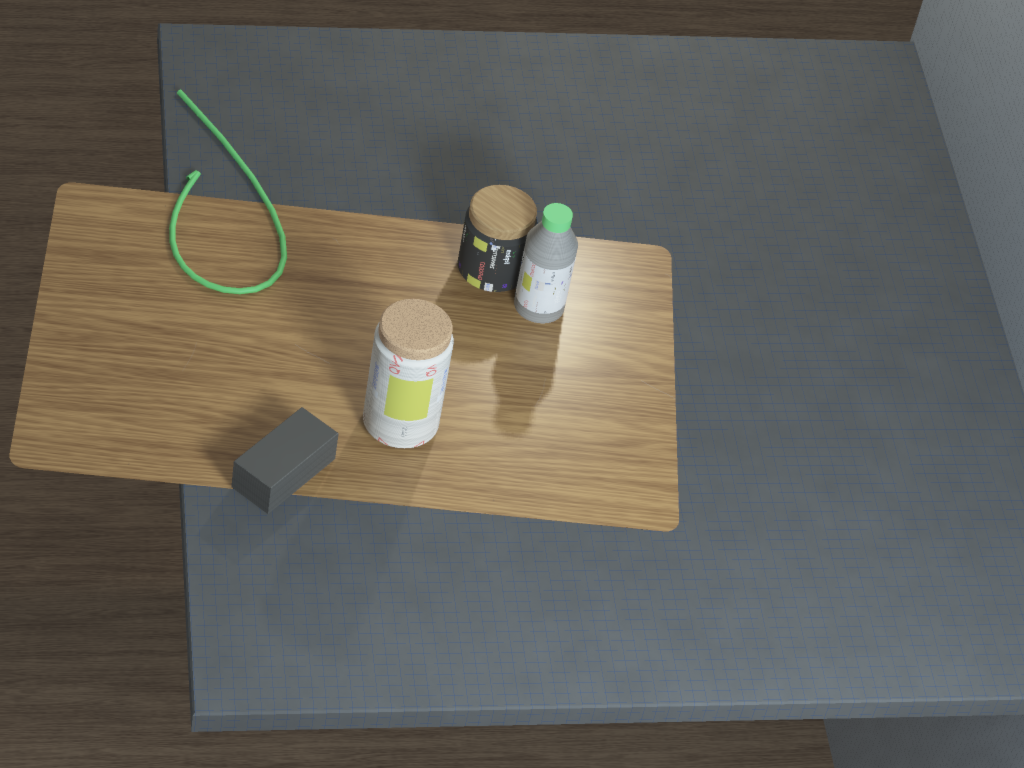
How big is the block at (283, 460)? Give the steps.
Physical size ≈ 10.9 cm
Endpoints: (242, 494), (327, 425)
Size in the image = √((327 − 242)² + (494 − 425)²) = 109 px
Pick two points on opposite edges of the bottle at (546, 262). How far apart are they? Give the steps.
Physical size ≈ 5.3 cm
Endpoints: (522, 257), (572, 268)
Size in the image = √((572 − 522)² + (268 − 257)²) = 51 px
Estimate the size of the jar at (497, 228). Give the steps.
Physical size ≈ 11.1 cm
Endpoints: (479, 287), (511, 186)
Size in the image = √((511 − 479)² + (287 − 186)²) = 106 px
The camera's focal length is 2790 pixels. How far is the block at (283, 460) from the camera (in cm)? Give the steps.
Depth = focal length × physical size / size in the image = 2790 × 10.9 / 109 = 279.0 cm
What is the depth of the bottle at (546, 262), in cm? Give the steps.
Depth = focal length × physical size / size in the image = 2790 × 5.3 / 51 = 289.9 cm
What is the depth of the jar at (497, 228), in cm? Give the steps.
Depth = focal length × physical size / size in the image = 2790 × 11.1 / 106 = 292.2 cm
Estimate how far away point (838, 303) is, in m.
3.00
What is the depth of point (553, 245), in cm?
284.7
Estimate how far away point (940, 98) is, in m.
3.22
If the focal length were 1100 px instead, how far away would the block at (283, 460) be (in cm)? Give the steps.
Depth = focal length × physical size / size in the image = 1100 × 10.9 / 109 = 110.0 cm
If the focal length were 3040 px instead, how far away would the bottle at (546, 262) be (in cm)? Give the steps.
Depth = focal length × physical size / size in the image = 3040 × 5.3 / 51 = 315.9 cm
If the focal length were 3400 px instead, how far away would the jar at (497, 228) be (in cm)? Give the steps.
Depth = focal length × physical size / size in the image = 3400 × 11.1 / 106 = 356.0 cm
